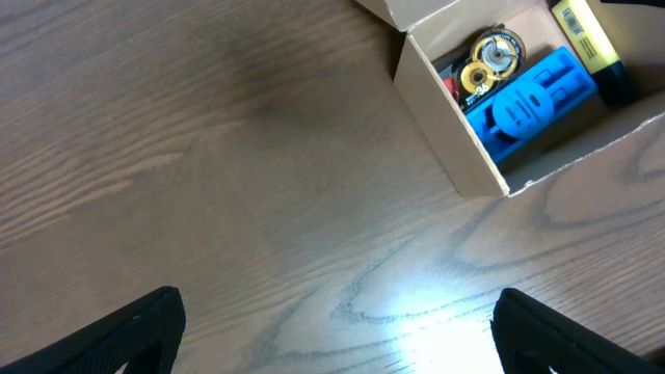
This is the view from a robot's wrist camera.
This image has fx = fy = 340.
> gripper needs to line up with the box @ (440,22). which way should it move sideways, left or right?
Right.
> Could you check if the yellow highlighter @ (576,17) is to the left or right of the box @ (440,22) in this image?
Right.
> Does pushing the gripper 0.32 meters ahead make its fingertips undershoot the box @ (440,22)? (Y/N)
N.
